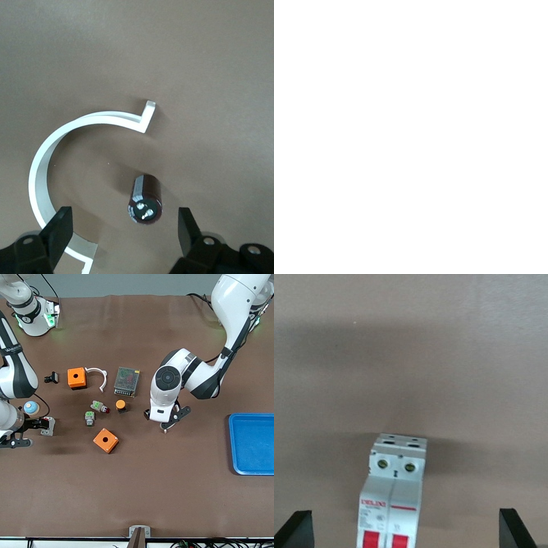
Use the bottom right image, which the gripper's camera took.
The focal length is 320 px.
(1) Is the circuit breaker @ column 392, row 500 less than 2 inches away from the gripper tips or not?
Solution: Yes
